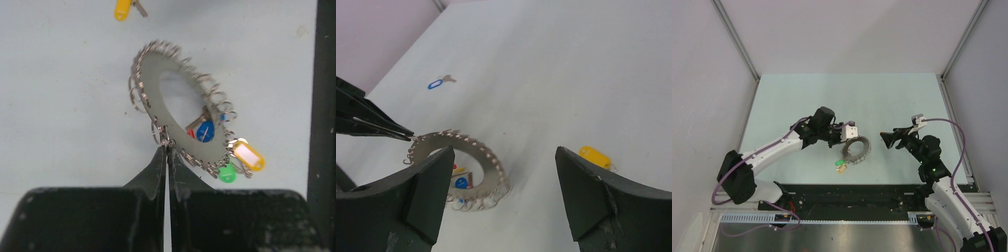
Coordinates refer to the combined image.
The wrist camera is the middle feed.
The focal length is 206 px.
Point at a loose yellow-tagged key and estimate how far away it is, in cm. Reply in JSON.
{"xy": [594, 156], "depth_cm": 30.1}
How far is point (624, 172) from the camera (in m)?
0.279
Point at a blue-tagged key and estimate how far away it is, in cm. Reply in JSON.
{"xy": [436, 84], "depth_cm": 56.3}
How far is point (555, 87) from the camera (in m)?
0.400
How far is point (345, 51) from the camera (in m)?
0.648
